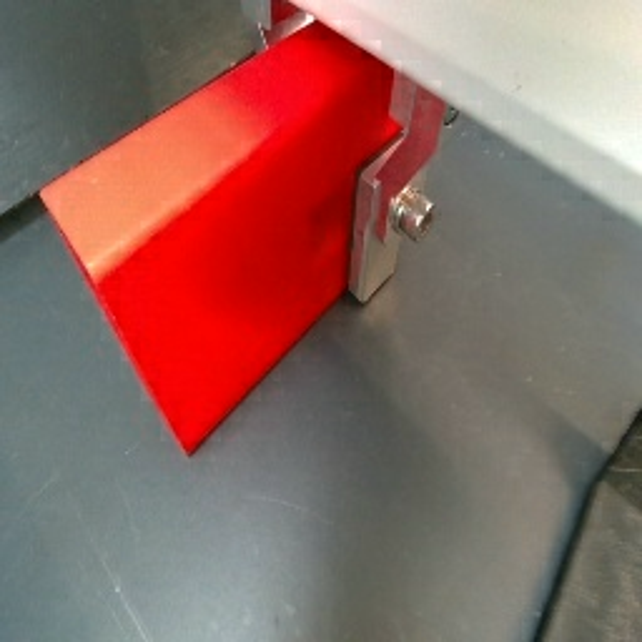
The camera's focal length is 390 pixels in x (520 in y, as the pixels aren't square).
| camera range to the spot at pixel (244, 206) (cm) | 9.1 |
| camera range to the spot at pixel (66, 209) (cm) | 8.0 |
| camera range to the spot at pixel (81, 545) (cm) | 10.7 |
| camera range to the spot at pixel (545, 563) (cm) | 10.2 |
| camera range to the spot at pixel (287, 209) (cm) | 10.2 |
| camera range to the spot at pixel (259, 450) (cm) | 11.8 |
